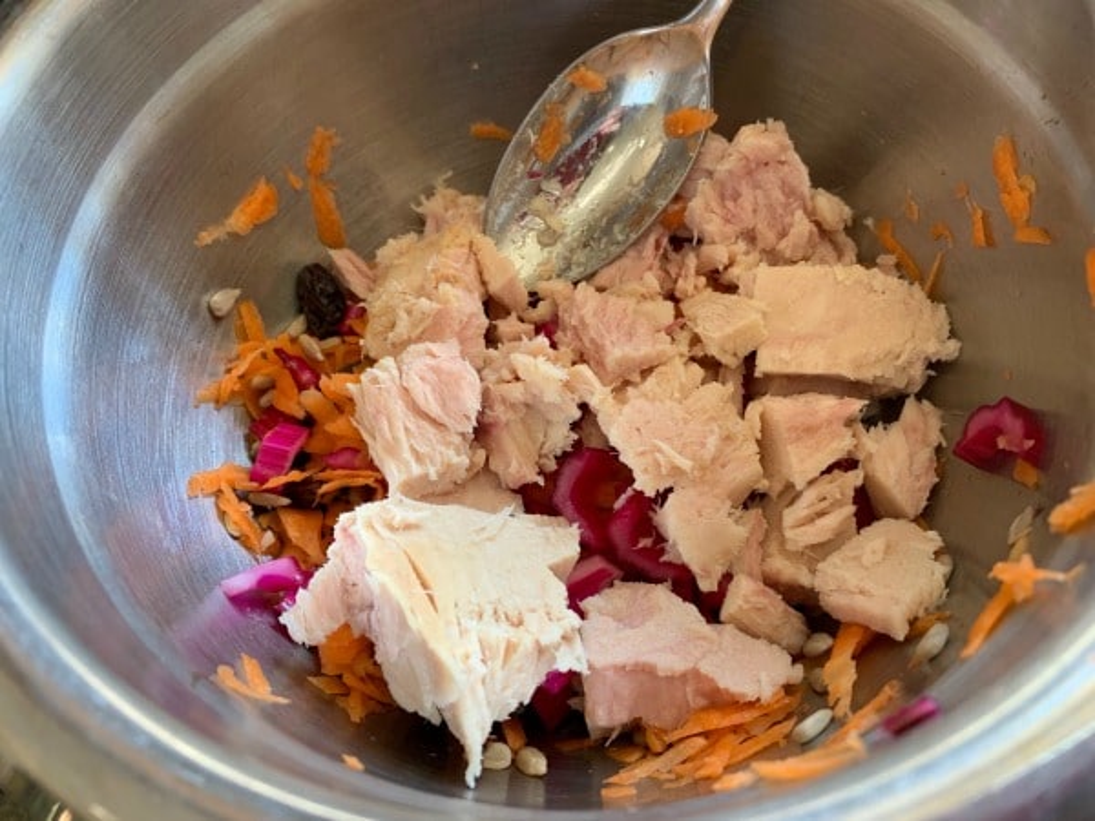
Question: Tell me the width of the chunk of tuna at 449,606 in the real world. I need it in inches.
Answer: My estimate is 2 inches.

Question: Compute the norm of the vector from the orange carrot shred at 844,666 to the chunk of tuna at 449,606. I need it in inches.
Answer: Best guess: 3 inches.

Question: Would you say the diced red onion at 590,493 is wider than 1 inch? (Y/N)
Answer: N

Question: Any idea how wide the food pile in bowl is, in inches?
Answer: Looks like 7 inches.

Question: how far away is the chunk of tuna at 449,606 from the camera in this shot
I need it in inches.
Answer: It's about 13 inches away.

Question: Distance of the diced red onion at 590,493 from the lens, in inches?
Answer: Estimated at 14 inches.

